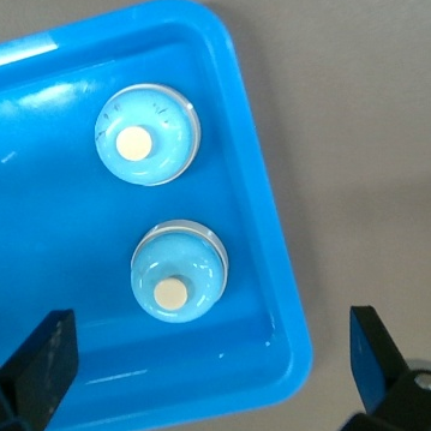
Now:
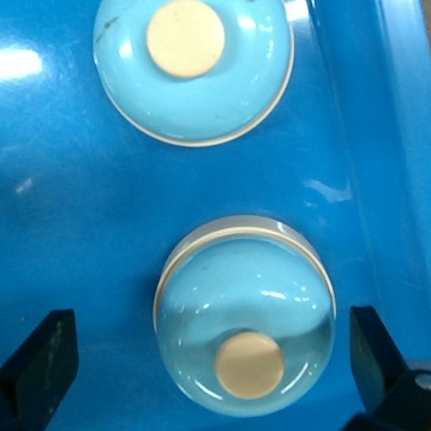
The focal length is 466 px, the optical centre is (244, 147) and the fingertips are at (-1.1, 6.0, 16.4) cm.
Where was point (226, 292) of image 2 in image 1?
[161, 259]
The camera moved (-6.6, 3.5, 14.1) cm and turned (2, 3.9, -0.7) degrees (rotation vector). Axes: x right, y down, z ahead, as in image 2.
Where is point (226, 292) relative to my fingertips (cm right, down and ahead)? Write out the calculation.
Same point in image 1: (161, 259)
Lens distortion: small
Corrected for the turn = (161, 259) rotated by (-2, -3.9, 0.7) degrees = (125, 277)
Disparity in x = 125 - 226 = -101 px
Pixels from centre = 125 - 244 = -119 px
Depth = (focal length · move right - pixels from centre · move ahead) / disparity = (466 · (-6.6) - (-119) · 14.1) / (-101) = (-3075.6 - (-1677.9)) / (-101) = -1397.7 / (-101) = 13.8 cm
Right of the camera = (x - centre x) · depth / focal length = (226 - 244) · 13.8 / 466 = -0.5 cm
Down from the camera = (y - centre y) · depth / focal length = (292 - 147) · 13.8 / 466 = 4.3 cm
Offset = (right, down, depth) - fingertips = (-0.5, 4.3, 13.8) - (-1.1, 6.0, 16.4) = (0.6, -1.7, -2.6) cm
Between the fingers? no
